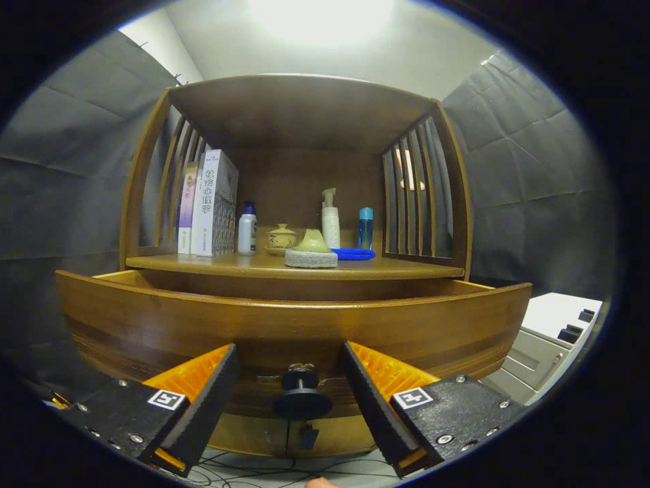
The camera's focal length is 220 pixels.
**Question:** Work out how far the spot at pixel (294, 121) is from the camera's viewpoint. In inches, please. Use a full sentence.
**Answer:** In this image, the depth of the spot at pixel (294, 121) is roughly 17.8 inches.

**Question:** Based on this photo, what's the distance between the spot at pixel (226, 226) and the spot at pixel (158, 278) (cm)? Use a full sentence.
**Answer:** A string stretched from the spot at pixel (226, 226) to the spot at pixel (158, 278) would measure 22.3 centimetres.

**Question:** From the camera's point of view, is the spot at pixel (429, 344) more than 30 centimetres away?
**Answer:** Nope.

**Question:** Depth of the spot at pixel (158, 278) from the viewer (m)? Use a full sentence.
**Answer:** From the lens, the spot at pixel (158, 278) is about 0.262 metres away.

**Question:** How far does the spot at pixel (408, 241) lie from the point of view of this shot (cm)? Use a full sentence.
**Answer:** The camera sees the spot at pixel (408, 241) at a depth of 49.6 centimetres.

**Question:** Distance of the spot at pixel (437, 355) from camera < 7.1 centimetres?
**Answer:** Nope.

